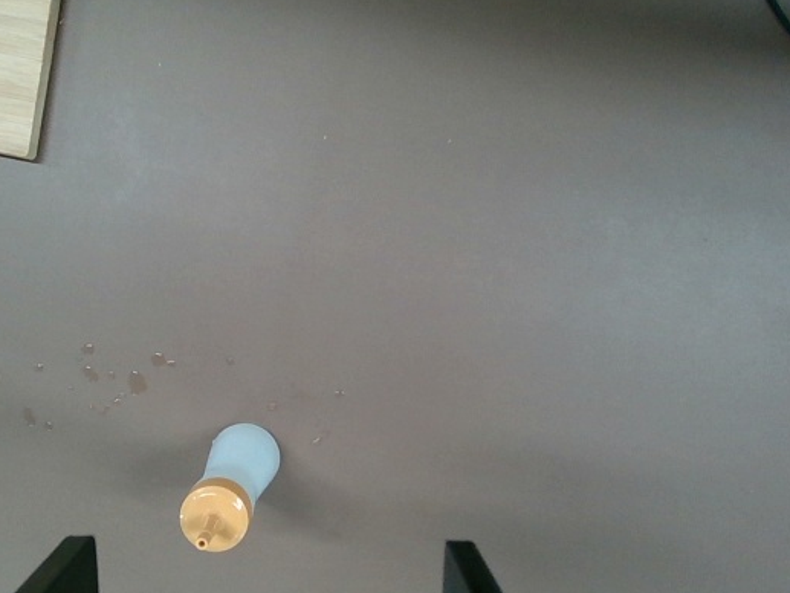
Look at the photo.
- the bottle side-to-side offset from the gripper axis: Left 49 mm
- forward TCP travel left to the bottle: 360 mm
